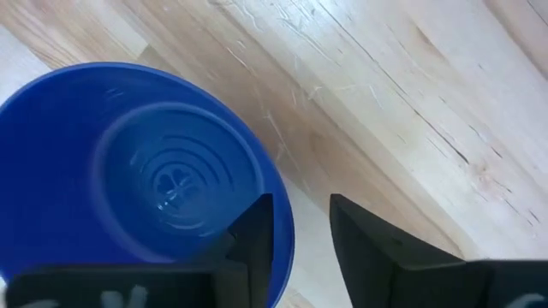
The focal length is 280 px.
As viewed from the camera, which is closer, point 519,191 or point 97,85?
point 97,85

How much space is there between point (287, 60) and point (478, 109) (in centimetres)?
8.8

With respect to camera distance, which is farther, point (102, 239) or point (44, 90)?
point (102, 239)

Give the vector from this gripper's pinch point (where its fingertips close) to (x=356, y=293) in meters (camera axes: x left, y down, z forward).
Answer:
(-0.013, 0.021, -0.029)

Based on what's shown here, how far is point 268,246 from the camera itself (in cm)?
8.4

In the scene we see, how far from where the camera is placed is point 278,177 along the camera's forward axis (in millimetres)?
130

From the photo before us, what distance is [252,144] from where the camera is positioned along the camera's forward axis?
130 millimetres

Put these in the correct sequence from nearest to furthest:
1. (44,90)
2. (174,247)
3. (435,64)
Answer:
(44,90) → (435,64) → (174,247)

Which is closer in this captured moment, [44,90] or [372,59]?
[44,90]

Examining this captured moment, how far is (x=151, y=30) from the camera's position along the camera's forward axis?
127mm

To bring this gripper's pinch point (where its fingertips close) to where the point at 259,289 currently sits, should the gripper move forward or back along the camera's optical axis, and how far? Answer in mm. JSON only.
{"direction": "back", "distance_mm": 37}

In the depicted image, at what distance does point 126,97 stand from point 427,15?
0.131 metres

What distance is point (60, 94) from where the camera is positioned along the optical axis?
103 millimetres

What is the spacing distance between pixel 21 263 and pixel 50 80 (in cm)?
7.1

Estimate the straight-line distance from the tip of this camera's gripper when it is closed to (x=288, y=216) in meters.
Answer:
0.009

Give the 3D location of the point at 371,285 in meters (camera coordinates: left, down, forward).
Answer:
(-0.024, 0.033, 0.070)

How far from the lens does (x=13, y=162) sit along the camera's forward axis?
10.4cm

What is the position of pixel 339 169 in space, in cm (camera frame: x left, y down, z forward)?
(-3.1, 0.7, 13.4)

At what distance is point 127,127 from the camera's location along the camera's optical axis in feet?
0.413

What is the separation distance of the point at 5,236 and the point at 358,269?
12.7 cm

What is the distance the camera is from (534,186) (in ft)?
0.418

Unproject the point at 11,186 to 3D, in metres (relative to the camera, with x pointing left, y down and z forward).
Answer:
(0.100, 0.012, 0.104)

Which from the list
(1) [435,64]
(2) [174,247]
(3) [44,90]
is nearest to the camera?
(3) [44,90]

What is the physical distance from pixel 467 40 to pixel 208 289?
13.8 centimetres

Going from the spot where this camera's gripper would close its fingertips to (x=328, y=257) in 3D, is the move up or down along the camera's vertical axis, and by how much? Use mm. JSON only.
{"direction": "down", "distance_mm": 35}

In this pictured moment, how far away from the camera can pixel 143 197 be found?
13.8 centimetres

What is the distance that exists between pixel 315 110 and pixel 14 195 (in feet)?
0.414
